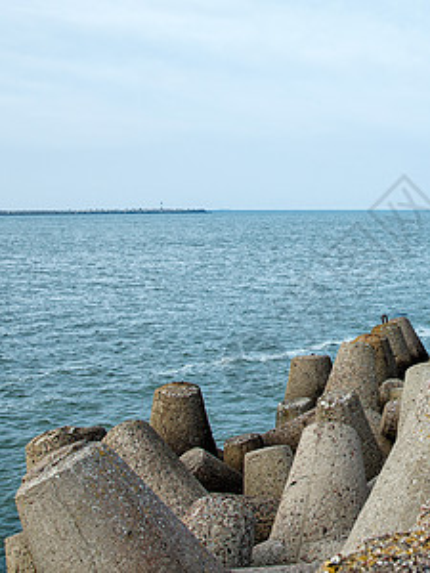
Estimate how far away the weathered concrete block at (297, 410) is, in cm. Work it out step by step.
Edge pixels: (274, 422), (315, 399)
Physical size ≈ 45.8 cm
Size in the image = √((315 - 274)² + (422 - 399)²) = 47 px
Focal length ≈ 820 px
Distance from the camera = focal length · physical size / size in the image = 820 · 45.8 / 47 = 799.1 cm
